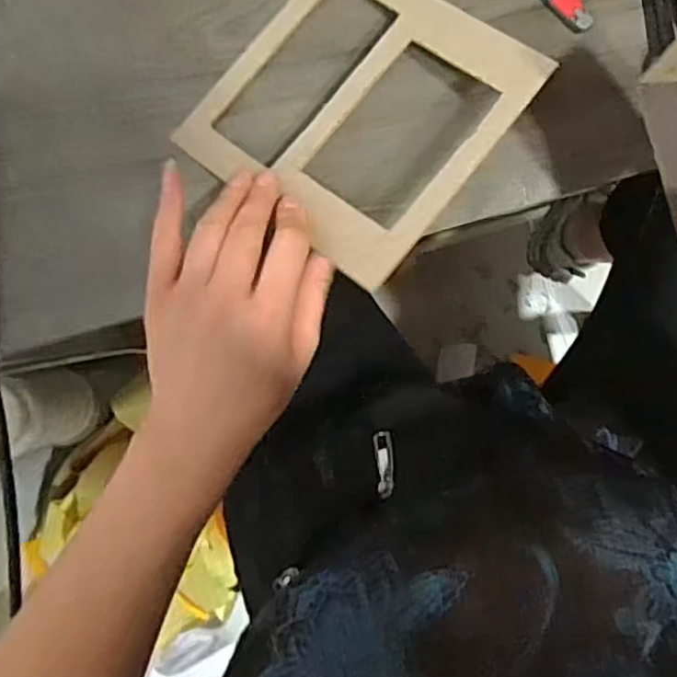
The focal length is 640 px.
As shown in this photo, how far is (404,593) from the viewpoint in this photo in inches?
11.21

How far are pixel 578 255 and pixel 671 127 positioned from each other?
1.961 ft

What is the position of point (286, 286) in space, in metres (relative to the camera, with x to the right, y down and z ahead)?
(-0.024, -0.028, 0.325)

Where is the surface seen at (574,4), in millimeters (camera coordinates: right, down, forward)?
(152, -217, 369)

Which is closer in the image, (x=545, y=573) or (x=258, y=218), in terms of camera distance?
(x=545, y=573)

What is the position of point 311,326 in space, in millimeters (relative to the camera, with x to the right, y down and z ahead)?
(-13, -9, 360)

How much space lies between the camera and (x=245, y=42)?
395 mm

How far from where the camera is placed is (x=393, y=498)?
43.6 centimetres

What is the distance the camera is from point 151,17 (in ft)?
1.310

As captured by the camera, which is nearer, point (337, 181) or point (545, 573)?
point (545, 573)

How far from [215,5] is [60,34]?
93 mm

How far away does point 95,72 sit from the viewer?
15.75 inches

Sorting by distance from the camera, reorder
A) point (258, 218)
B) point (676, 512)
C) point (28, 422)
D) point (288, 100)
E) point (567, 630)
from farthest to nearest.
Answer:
point (28, 422)
point (288, 100)
point (258, 218)
point (676, 512)
point (567, 630)

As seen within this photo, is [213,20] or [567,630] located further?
[213,20]

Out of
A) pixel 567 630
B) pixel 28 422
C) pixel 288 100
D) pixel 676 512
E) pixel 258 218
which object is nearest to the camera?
pixel 567 630

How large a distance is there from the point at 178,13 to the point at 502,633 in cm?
38.2

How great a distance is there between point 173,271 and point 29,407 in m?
0.441

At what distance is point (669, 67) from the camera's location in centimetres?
25.3

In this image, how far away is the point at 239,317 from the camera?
320 millimetres

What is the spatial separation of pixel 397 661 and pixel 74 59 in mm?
368

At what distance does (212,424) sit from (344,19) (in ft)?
0.837

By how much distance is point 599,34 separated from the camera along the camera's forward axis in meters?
0.380

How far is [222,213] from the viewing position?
35.1 centimetres
